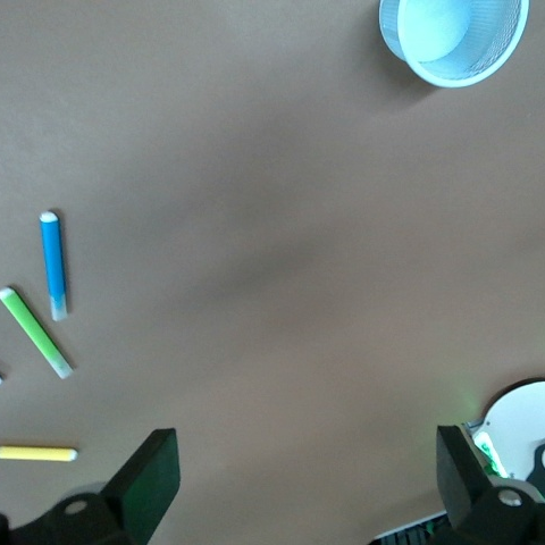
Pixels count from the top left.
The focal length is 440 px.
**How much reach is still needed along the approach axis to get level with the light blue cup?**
Close to 24.9 centimeters.

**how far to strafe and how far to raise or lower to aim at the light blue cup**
The offset is 11.6 centimeters right and 23.7 centimeters up.

